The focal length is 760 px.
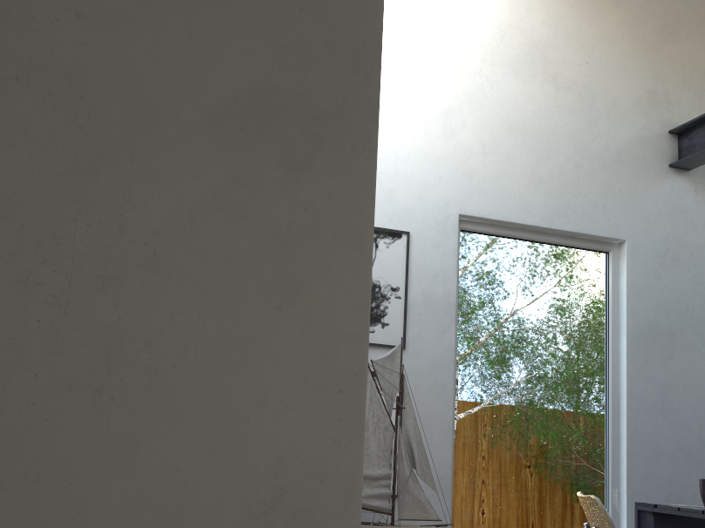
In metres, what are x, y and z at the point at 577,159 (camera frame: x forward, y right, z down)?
(4.30, 1.18, -0.54)

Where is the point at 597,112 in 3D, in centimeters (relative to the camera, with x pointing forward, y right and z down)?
(441, 131, -80)

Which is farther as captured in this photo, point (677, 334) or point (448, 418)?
point (677, 334)

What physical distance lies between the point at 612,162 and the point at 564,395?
129cm

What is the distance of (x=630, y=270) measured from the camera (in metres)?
4.27

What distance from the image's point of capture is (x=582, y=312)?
4.23 metres

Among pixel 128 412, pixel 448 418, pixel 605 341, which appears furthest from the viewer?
pixel 605 341

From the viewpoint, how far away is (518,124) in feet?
13.8

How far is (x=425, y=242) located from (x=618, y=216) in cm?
115

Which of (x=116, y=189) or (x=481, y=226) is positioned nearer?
(x=116, y=189)

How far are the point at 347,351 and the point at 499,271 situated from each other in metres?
2.53

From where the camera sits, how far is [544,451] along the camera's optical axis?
3.97 meters

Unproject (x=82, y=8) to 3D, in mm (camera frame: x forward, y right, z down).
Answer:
(1631, -570, -546)

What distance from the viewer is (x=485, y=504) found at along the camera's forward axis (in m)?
3.79

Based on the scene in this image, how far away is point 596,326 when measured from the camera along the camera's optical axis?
424 cm

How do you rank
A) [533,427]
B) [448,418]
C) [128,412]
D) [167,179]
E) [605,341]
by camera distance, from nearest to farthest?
[128,412], [167,179], [448,418], [533,427], [605,341]

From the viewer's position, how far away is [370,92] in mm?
1840

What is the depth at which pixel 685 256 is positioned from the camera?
442cm

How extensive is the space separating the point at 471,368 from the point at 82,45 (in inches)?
109

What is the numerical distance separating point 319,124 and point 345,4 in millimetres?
305

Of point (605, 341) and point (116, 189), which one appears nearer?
point (116, 189)

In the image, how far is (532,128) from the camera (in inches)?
167

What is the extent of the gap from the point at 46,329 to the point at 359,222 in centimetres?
73
